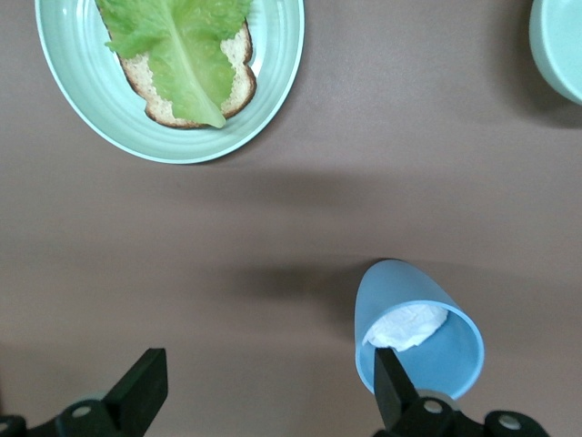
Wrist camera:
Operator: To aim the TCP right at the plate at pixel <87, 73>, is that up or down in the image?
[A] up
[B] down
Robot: [A]
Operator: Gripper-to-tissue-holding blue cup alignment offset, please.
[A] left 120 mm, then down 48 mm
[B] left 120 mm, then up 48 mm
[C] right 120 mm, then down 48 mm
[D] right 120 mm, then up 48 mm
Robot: [C]
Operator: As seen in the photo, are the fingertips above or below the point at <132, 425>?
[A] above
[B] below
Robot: [A]
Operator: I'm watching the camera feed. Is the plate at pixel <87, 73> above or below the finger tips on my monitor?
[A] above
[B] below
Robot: [A]
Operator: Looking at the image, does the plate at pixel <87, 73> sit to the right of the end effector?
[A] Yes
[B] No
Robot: [B]
